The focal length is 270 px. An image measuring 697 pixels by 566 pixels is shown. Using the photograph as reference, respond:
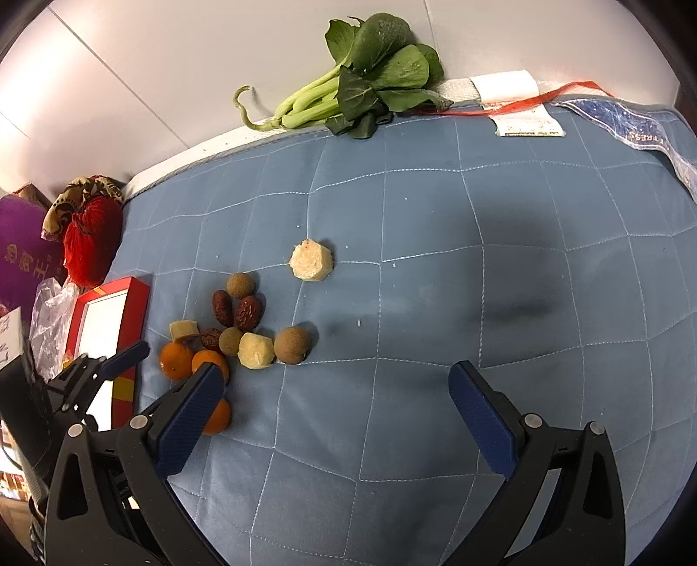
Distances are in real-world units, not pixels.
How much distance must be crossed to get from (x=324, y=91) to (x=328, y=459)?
12.47 inches

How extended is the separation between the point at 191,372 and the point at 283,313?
3.99 inches

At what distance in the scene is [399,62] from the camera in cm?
17.4

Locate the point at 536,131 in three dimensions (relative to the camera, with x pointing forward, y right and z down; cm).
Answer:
(15.1, 17.3, -13.2)

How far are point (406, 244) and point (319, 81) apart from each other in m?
0.209

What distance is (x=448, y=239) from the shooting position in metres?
0.163

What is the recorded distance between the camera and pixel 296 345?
0.550 feet

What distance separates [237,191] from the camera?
0.261 meters

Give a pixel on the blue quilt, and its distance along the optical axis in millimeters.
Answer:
(436, 270), 160 millimeters

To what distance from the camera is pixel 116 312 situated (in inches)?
11.16

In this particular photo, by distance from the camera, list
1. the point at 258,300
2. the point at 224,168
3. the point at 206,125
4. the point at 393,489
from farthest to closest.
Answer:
the point at 206,125, the point at 224,168, the point at 258,300, the point at 393,489

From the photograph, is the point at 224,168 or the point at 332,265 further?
the point at 224,168

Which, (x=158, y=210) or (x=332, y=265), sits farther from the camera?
(x=158, y=210)

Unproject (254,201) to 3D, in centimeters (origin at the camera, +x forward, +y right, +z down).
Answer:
(24.5, -7.9, -8.1)

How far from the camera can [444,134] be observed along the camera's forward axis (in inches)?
7.51

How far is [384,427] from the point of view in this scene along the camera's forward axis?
0.455 ft

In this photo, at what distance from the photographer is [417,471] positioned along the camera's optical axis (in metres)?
0.120

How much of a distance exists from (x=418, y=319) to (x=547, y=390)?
0.093 metres
